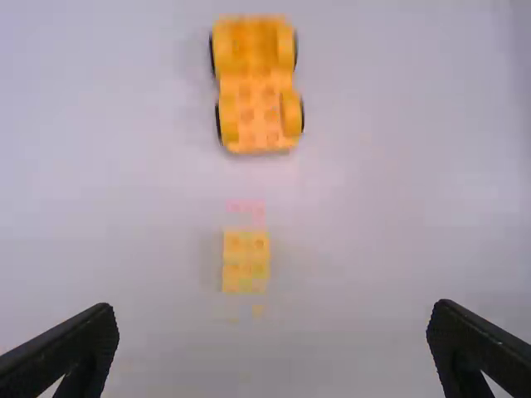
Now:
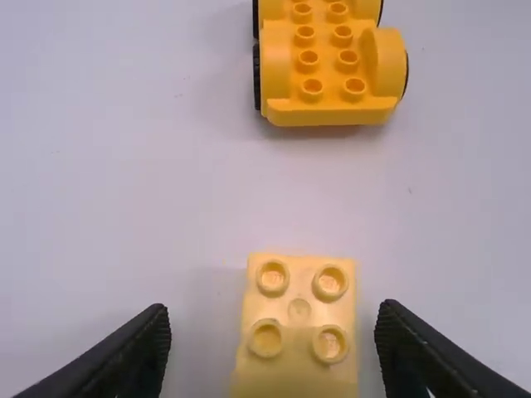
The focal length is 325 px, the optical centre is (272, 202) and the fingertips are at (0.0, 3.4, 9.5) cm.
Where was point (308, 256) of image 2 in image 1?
[249, 234]
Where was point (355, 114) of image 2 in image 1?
[274, 147]
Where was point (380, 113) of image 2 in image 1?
[288, 148]
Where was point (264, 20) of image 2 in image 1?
[219, 75]
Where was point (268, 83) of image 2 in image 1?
[225, 134]
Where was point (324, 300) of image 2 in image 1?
[256, 253]
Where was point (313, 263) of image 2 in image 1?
[251, 238]
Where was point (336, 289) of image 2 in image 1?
[261, 248]
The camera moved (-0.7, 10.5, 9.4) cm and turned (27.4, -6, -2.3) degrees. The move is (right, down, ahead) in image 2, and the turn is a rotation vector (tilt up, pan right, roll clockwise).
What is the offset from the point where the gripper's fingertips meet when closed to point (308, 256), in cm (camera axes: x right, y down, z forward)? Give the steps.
In image 1: (249, 234)
Lens distortion: small
Without the rotation = (249, 234) rotated by (-27.4, 6, 2.3) degrees = (278, 413)
Disparity in y = 413 - 256 = 157 px
Pixels from centre = 413 - 202 = 211 px
Depth = (focal length × move down - pixels from centre × move ahead) / disparity = (325 × 10.5 - 211 × 9.4) / 157 = (3412.5 - 1983.4) / 157 = 1429.1 / 157 = 9.1 cm
Right of the camera = (x - centre x) × depth / focal length = (308 - 272) × 9.1 / 325 = 1.0 cm
Down from the camera = (y - centre y) × depth / focal length = (256 - 202) × 9.1 / 325 = 1.5 cm
Offset = (right, down, depth) - fingertips = (1.0, 1.5, 9.1) - (0.0, 3.4, 9.5) = (1.0, -1.9, -0.4) cm
Between the fingers? no
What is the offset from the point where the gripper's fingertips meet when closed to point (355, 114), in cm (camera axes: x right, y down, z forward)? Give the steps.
In image 1: (274, 147)
Lens distortion: small
Without the rotation = (274, 147) rotated by (-27.4, 6, 2.3) degrees = (309, 307)
Disparity in y = 307 - 114 = 193 px
Pixels from centre = 307 - 202 = 105 px
Depth = (focal length × move down - pixels from centre × move ahead) / disparity = (325 × 10.5 - 105 × 9.4) / 193 = (3412.5 - 987) / 193 = 2425.5 / 193 = 12.6 cm
Right of the camera = (x - centre x) × depth / focal length = (355 - 272) × 12.6 / 325 = 3.2 cm
Down from the camera = (y - centre y) × depth / focal length = (114 - 202) × 12.6 / 325 = -3.4 cm
Offset = (right, down, depth) - fingertips = (3.2, -3.4, 12.6) - (0.0, 3.4, 9.5) = (3.2, -6.8, 3.1) cm
Between the fingers? no
